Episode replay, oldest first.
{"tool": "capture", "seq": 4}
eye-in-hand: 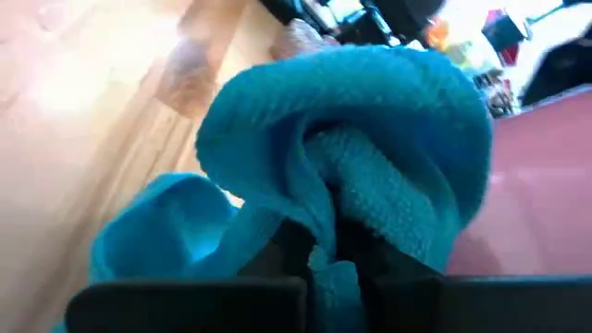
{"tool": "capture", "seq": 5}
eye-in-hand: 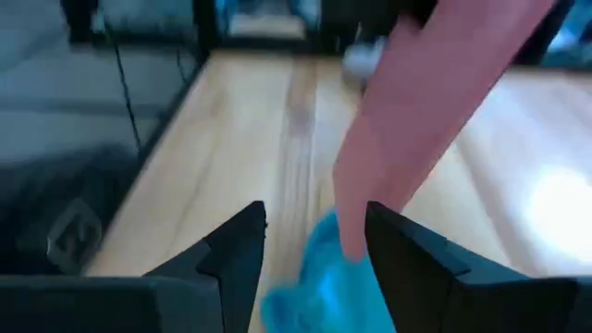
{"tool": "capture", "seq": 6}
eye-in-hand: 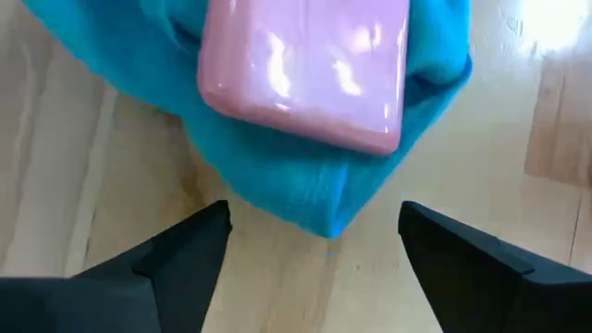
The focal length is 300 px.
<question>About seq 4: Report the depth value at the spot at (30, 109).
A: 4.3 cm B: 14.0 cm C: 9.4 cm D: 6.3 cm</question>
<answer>B</answer>
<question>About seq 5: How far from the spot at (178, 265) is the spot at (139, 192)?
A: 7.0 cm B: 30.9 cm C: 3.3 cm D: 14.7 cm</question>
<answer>B</answer>
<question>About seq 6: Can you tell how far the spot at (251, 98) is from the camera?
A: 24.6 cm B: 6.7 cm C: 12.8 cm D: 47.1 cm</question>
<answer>B</answer>
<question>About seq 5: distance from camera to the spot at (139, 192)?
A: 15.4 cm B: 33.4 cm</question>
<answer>B</answer>
